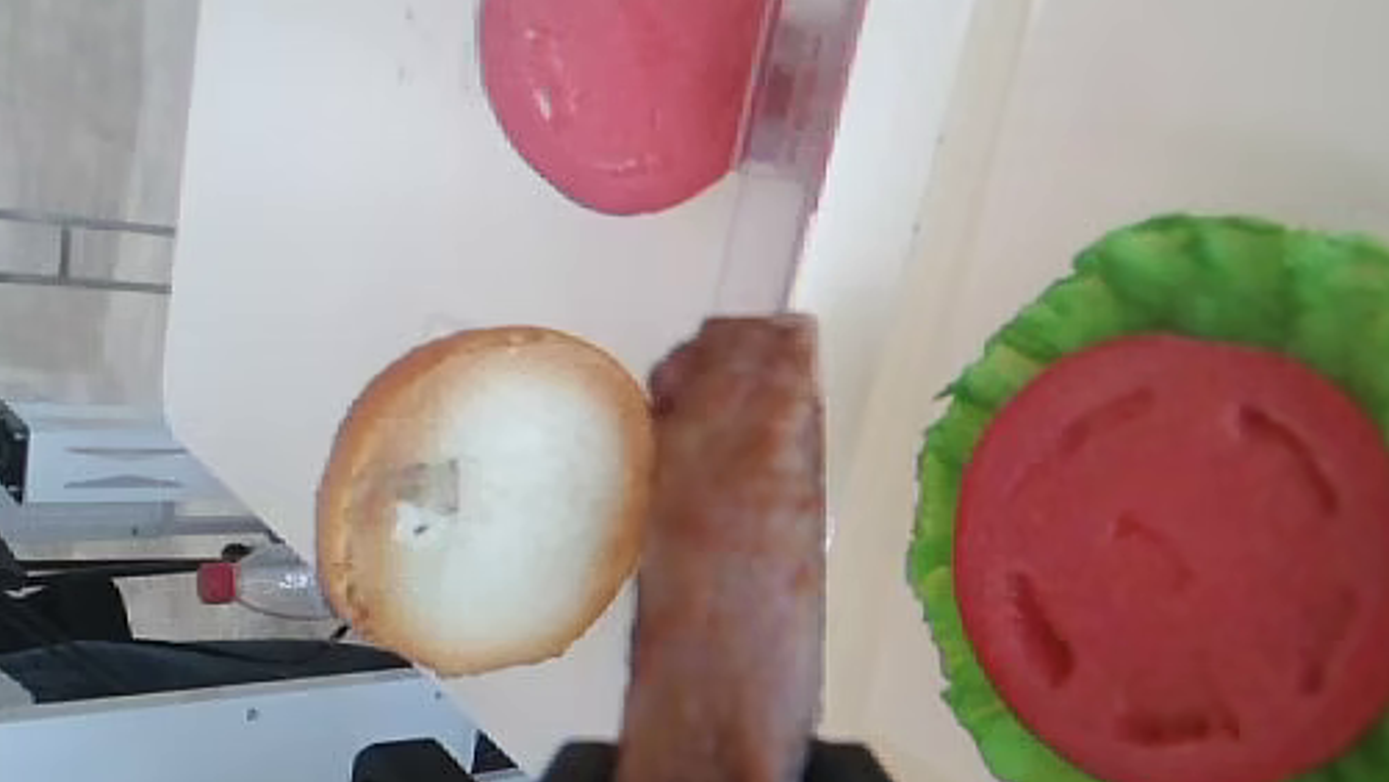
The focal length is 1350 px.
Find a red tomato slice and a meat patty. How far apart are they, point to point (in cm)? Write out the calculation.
Red tomato slice: at (1190, 542), depth: about 23.1 cm
Meat patty: at (727, 630), depth: about 9.9 cm
Difference in the image plane: about 8.0 cm
Depth difference = 23.1 - 9.9 = 13.2 cm
Distance = sqrt(difference in the image plane^2 + depth difference^2) = sqrt(8.0^2 + 13.2^2) = 15.4 cm
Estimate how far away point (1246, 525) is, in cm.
22.4
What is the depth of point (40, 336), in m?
3.16
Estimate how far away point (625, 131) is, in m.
0.32
